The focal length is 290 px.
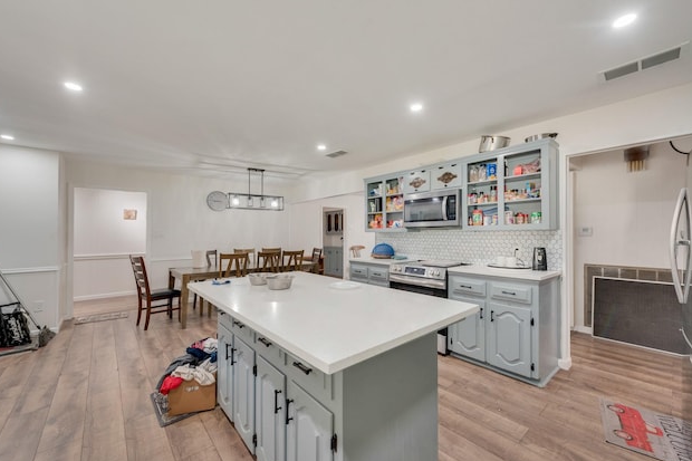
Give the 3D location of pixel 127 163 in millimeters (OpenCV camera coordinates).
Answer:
(-3547, -1088, 4624)

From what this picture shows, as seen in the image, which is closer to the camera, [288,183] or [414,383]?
[414,383]

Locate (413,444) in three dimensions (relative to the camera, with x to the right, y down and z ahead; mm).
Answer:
(309, 987, 1341)

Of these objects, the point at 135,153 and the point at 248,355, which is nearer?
the point at 248,355

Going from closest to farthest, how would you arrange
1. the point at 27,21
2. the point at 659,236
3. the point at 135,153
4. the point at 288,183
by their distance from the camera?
the point at 27,21 < the point at 659,236 < the point at 135,153 < the point at 288,183

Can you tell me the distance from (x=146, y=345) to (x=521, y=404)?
3.85 m

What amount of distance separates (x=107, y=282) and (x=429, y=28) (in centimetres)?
709

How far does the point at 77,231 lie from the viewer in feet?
18.5

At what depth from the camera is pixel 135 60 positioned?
6.08 feet

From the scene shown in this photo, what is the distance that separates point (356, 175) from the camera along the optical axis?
206 inches

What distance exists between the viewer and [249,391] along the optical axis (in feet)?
5.52

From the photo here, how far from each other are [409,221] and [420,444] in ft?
9.04

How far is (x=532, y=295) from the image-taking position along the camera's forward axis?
247 cm

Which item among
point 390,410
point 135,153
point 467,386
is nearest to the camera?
point 390,410

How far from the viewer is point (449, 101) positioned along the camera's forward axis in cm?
249

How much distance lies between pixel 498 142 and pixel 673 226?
1645 millimetres

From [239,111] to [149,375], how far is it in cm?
260

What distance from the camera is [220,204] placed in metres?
6.06

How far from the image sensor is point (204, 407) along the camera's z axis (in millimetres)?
2140

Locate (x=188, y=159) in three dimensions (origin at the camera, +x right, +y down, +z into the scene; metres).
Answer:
(-2.39, -1.08, 4.32)

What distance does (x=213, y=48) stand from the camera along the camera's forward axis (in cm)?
174

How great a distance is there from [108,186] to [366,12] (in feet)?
17.5

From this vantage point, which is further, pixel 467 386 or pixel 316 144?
pixel 316 144
